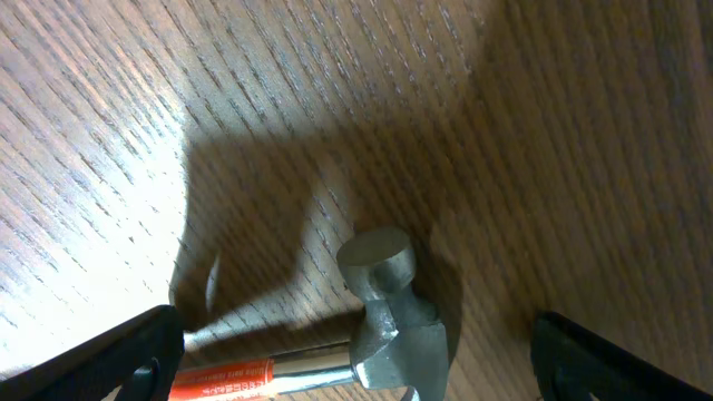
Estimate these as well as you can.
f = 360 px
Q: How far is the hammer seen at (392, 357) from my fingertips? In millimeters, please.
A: Estimated at 14 millimeters.
